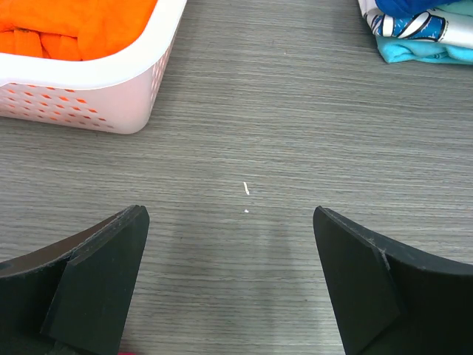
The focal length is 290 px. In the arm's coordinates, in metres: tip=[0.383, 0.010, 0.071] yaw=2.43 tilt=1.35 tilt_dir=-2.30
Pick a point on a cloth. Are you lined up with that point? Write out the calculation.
Cloth: pixel (72, 29)
Going straight down, the gripper lands at: (227, 242)
Gap right in the picture ≈ -0.112 m
Gap up in the picture ≈ 0.136 m
Picture right, in the arm's axes = (cos(yaw), sin(yaw)) = (cos(2.43), sin(2.43)) = (-0.757, 0.653)
Picture up, in the arm's axes = (-sin(yaw), cos(yaw)) = (-0.653, -0.757)
Move = gap right · picture right + gap up · picture up = -0.112 · (-0.757, 0.653) + 0.136 · (-0.653, -0.757) = (-0.004, -0.176) m
Target = tip + move = (0.383, 0.010) + (-0.004, -0.176) = (0.379, -0.166) m
Length of the move = √((-0.004)² + (-0.176)²) = 0.176 m
Lined up (within 0.02 m)? 0.176 ≥ 0.02, so no
